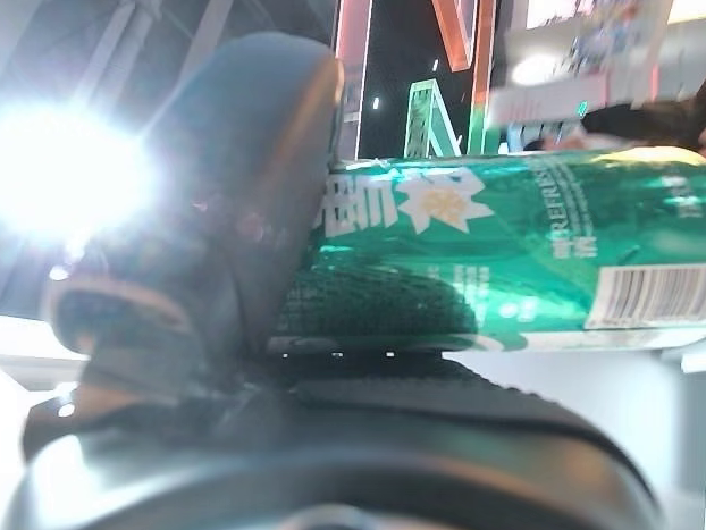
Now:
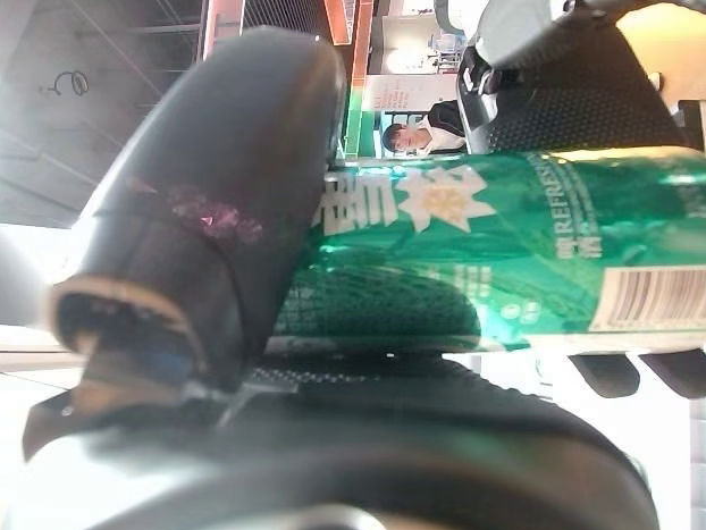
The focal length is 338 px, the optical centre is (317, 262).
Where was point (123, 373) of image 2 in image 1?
moved
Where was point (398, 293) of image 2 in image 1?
moved
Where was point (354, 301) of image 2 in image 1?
moved
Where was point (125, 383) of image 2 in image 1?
moved
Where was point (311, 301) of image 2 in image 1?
moved
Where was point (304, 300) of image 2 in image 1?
moved
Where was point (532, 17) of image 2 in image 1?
out of view
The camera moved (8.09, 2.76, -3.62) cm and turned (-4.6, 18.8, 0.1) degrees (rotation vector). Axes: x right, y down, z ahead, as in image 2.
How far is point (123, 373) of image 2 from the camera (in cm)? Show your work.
Same point in image 1: it moved, so can't triangulate
Depth by eye ≈ 5.2 cm
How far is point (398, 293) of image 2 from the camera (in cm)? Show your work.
Same point in image 1: it moved, so can't triangulate
Depth by eye ≈ 7.2 cm
